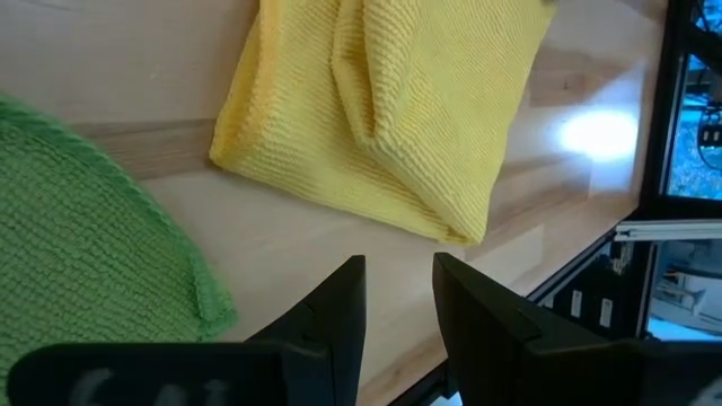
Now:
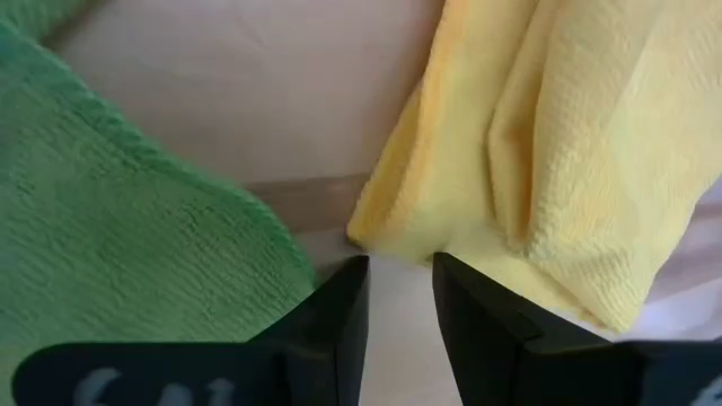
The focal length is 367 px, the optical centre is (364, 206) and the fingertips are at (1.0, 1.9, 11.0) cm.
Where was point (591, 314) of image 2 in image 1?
[455, 231]
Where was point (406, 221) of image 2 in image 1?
[262, 127]
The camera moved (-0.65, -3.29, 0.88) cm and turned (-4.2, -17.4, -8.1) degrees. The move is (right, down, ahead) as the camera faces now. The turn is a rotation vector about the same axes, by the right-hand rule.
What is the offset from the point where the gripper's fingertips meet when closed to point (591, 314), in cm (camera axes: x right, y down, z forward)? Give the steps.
Match in image 1: (455, 231)
Lens distortion: small
Without the rotation = (455, 231) rotated by (4.2, 17.4, 8.1) degrees = (583, 228)
Shift in y = 228 − 314 = -86 px
Pixels from centre = 228 − 206 = 22 px
Depth = (focal length × move down − pixels from centre × move ahead) ÷ shift = (367 × (-3.29) − 22 × 0.88) ÷ (-86) = (-1207.43 − 19.36) ÷ (-86) = -1226.79 ÷ (-86) = 14.3 cm
Right of the camera ≈ 9.0 cm
Down from the camera ≈ 4.2 cm
Offset = (right, down, depth) − fingertips = (9.0, 4.2, 14.3) − (1.0, 1.9, 11.0) = (8.0, 2.3, 3.3) cm
Between the fingers? no
